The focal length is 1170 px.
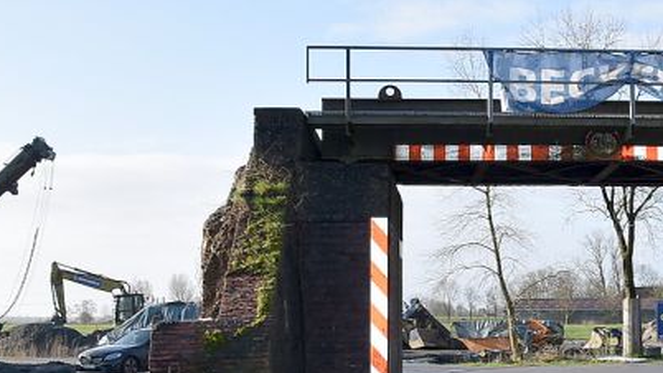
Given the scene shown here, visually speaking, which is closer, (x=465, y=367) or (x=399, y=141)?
(x=399, y=141)

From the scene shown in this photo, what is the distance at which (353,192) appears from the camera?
1700 centimetres

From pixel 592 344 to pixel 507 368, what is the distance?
1692cm

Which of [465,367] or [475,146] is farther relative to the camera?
[465,367]

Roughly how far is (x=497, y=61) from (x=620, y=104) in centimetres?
199

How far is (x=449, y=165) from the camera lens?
18.4 meters

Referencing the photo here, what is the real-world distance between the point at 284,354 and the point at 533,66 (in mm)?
5494

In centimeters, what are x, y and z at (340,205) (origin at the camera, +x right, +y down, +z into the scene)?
(14, 28, 1701)

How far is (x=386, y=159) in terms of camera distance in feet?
58.0

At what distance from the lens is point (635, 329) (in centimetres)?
4475

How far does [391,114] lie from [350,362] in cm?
363

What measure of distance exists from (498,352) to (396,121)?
32.2m

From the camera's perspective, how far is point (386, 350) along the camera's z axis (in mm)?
17037

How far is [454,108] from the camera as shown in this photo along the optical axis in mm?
17645

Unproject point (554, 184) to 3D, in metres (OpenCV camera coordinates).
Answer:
(3.91, -0.06, 20.34)

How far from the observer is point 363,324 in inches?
659

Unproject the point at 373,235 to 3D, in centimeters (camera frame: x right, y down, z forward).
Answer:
(61, 69, 1683)

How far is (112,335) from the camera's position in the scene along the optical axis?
123ft

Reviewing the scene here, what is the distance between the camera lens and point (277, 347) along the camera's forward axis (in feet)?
50.3

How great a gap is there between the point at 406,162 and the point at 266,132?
7.33 ft
